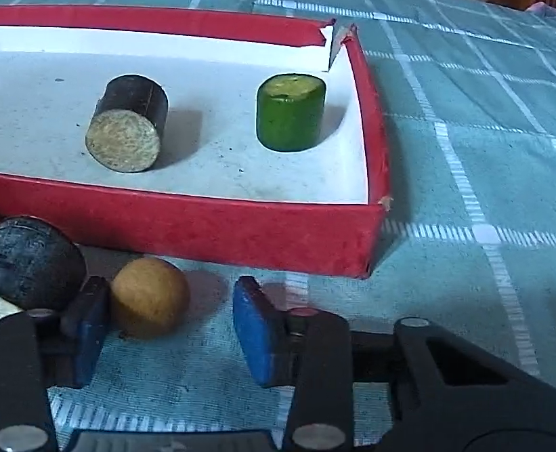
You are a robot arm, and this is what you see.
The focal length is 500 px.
Which is the far one, the spot at pixel (196, 305) or the brown fruit at (150, 297)? Return JSON.

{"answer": "spot at pixel (196, 305)"}

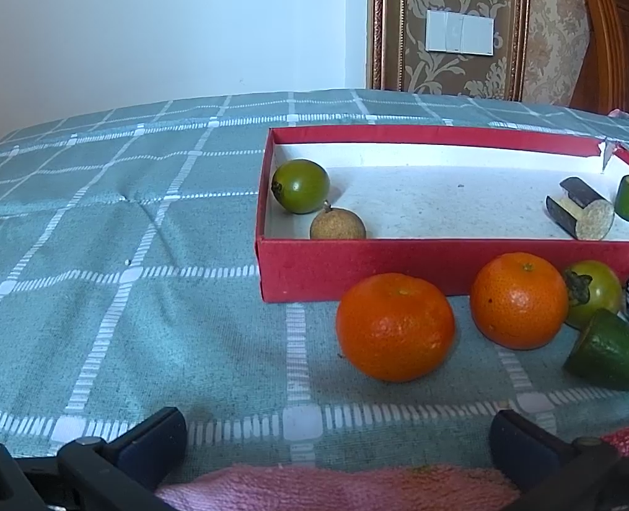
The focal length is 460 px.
Which is the far one, the green avocado-like fruit at (612, 353) or the pink towel at (339, 498)? Return JSON.

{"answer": "green avocado-like fruit"}

